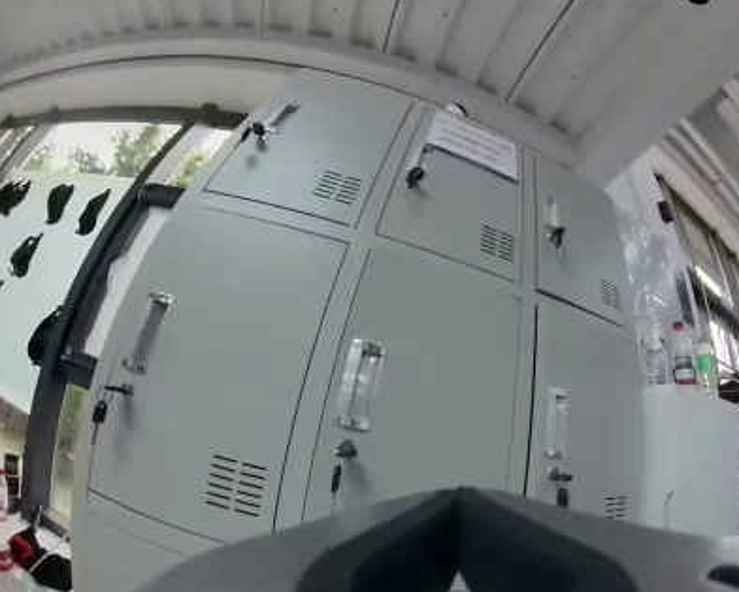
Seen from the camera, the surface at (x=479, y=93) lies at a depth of 1408 millimetres.
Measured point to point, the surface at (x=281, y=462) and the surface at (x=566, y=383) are 436 millimetres apart.
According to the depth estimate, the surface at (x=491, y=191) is 540 millimetres from the camera.
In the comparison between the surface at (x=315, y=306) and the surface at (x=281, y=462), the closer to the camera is the surface at (x=281, y=462).
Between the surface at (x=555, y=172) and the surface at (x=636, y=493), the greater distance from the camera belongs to the surface at (x=555, y=172).
